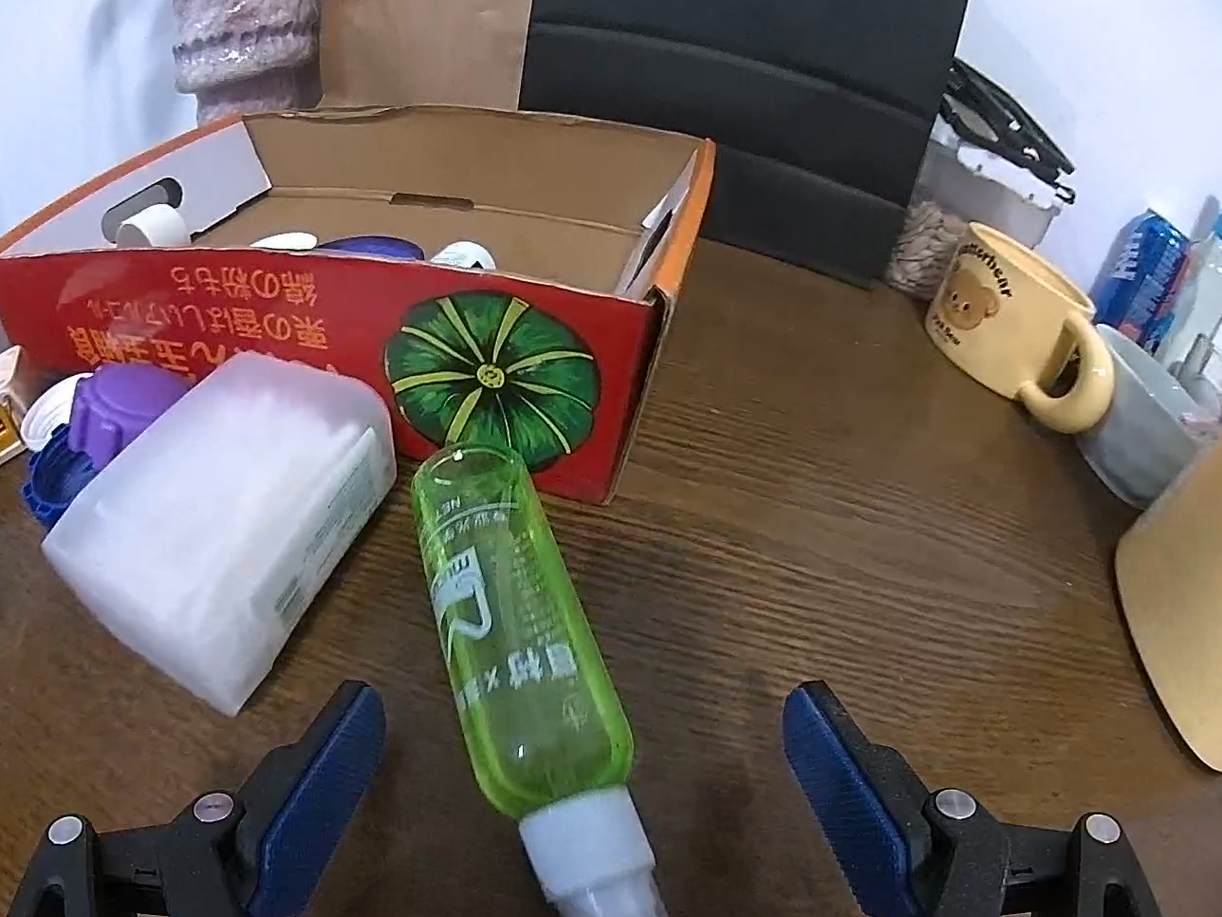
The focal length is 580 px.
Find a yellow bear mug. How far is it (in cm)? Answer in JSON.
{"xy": [1007, 317], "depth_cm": 24.0}
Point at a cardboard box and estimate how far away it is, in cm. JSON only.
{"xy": [537, 355], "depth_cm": 13.4}
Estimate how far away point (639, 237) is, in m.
0.31
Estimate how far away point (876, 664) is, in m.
0.15
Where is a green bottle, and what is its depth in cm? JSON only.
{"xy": [543, 720], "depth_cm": 9.9}
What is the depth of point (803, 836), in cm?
11.6
